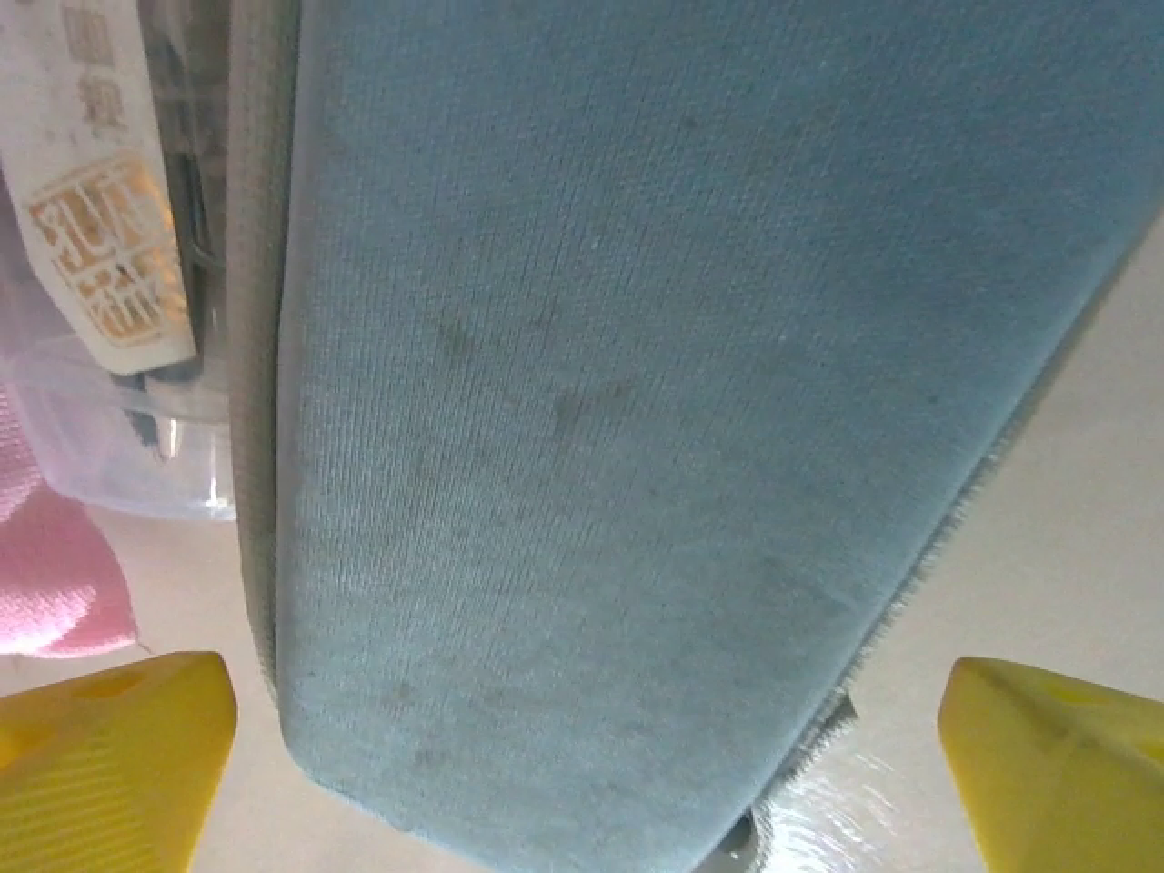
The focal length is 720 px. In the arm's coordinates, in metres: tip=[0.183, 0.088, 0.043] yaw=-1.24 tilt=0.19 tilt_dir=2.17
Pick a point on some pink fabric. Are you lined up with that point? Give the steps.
Pink fabric: pixel (66, 608)
Spot straight below the gripper: (618, 564)
Error right in the picture ≈ -0.096 m
Error up in the picture ≈ -0.012 m
Picture right, in the arm's axes = (cos(yaw), sin(yaw)) = (cos(-1.24), sin(-1.24)) = (0.325, -0.946)
Picture up, in the arm's axes = (-sin(yaw), cos(yaw)) = (0.946, 0.325)
Move = error right * picture right + error up * picture up = -0.096 * (0.325, -0.946) + (-0.012) * (0.946, 0.325) = (-0.043, 0.087) m
Goal = tip + move = (0.183, 0.088) + (-0.043, 0.087) = (0.140, 0.175) m
Distance to move = sqrt((-0.043)^2 + 0.087^2) = 0.097 m
Lined up (within 0.02 m)? 0.097 >= 0.02, so no
